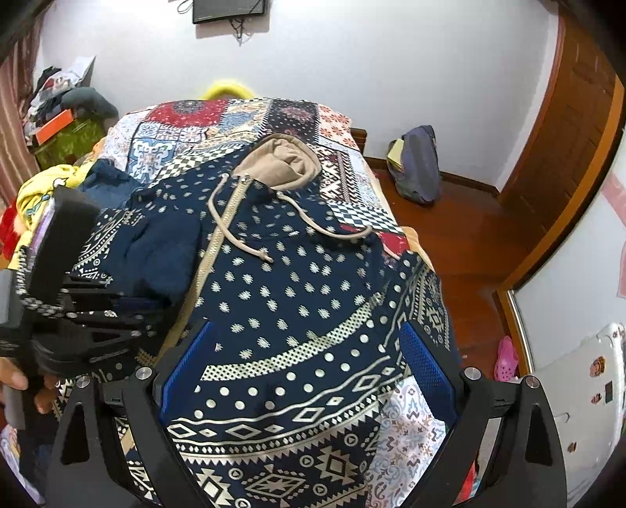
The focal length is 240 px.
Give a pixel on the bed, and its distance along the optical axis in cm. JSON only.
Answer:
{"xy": [344, 132], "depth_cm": 65.1}

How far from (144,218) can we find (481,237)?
1580mm

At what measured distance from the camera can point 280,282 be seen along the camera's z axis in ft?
0.873

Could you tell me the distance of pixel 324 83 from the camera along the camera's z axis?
1.094 metres

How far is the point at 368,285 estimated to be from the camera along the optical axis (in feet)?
0.857

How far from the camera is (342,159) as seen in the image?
55.5cm

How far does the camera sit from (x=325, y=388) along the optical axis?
0.645ft

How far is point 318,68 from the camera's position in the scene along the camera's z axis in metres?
1.022

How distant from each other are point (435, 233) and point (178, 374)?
1324mm

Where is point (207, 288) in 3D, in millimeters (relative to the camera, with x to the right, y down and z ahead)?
(-107, 33, 250)

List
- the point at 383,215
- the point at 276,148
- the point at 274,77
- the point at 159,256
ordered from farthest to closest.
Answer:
the point at 274,77, the point at 276,148, the point at 383,215, the point at 159,256

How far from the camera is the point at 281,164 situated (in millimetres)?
366

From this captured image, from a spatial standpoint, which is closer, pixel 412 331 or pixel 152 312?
pixel 412 331

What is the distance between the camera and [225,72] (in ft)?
3.333

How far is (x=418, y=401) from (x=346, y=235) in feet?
0.664

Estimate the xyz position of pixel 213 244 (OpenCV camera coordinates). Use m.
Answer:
(-0.112, -0.017, 0.277)

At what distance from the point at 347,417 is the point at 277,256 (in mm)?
191

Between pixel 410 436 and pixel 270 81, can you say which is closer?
pixel 410 436
